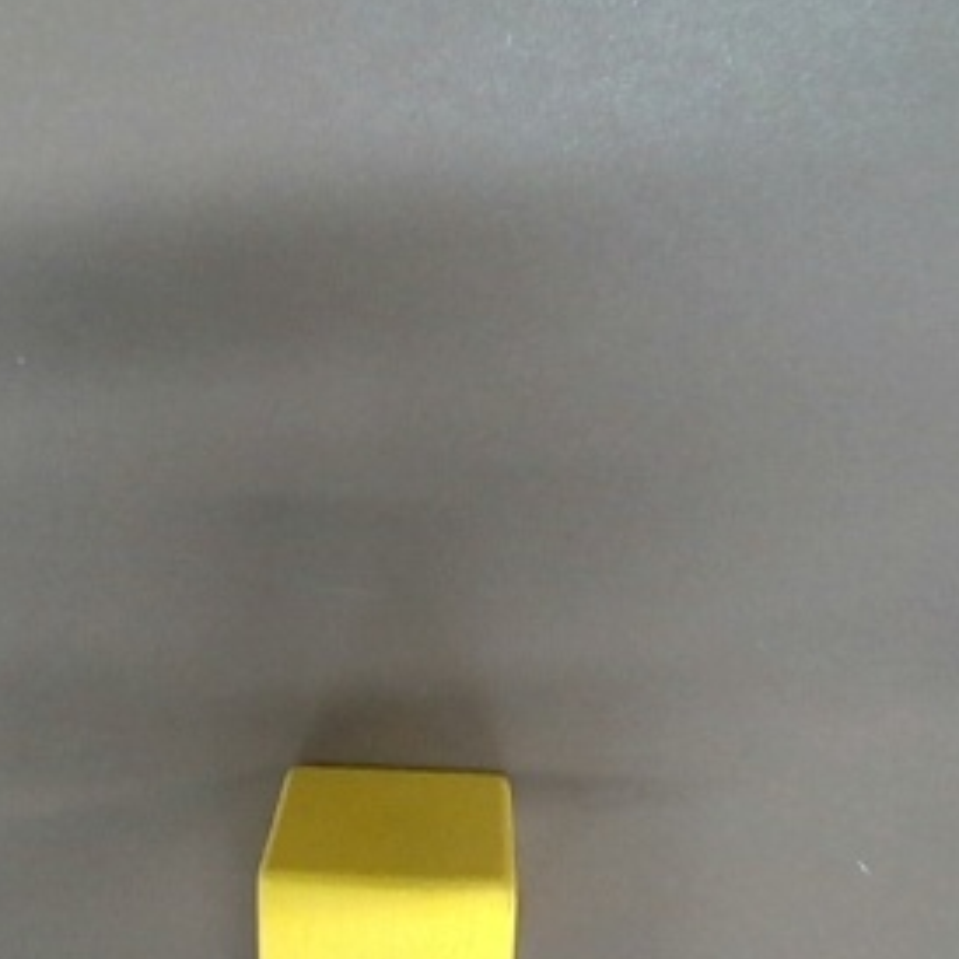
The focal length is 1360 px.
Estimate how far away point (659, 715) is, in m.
0.291
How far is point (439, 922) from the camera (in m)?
0.257
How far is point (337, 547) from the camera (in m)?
0.285
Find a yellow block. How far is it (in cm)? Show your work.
Position in the image: (390, 890)
Opposite edges: (260, 932), (512, 932)
Size in pixels = 512 - 260 = 252 px
Physical size: about 4.8 cm
Depth = focal length * physical size / size in pixels = 1360 * 4.8 / 252 = 25.9 cm
